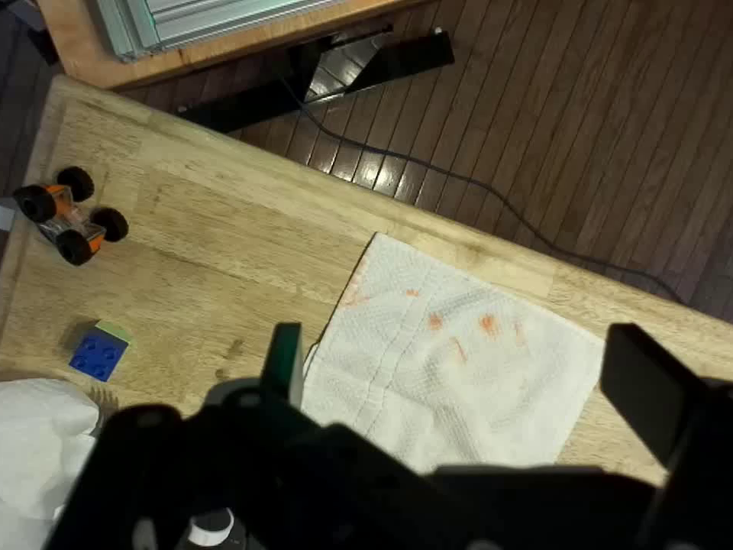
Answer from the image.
Could you estimate how far the spot at pixel [501, 27] is from the camera? (in m)
=> 1.31 m
What's the range from the camera to the white cloth at [460, 359]? (in m)
Answer 'can't see it' if you can't see it.
=> 0.53 m
3.7 m: is the spot at pixel [712, 274] farther than that from the camera? Return a boolean.
=> false
